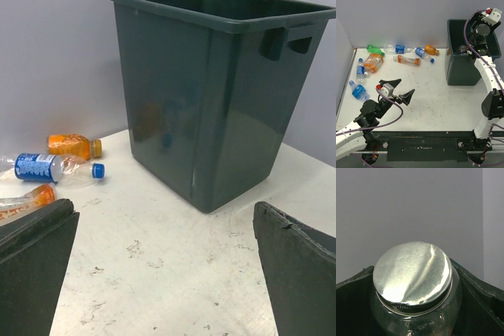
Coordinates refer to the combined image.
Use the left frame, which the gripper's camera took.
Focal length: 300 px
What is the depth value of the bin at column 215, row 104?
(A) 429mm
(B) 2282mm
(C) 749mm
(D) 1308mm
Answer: (A)
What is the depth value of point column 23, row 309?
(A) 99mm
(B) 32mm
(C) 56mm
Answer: (A)
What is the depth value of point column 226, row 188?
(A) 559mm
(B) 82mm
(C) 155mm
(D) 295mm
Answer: (A)
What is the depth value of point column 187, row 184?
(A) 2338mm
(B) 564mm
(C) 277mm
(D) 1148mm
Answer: (B)
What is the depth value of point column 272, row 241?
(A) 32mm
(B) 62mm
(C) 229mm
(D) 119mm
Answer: (D)
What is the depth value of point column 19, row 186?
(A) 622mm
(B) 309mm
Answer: (A)
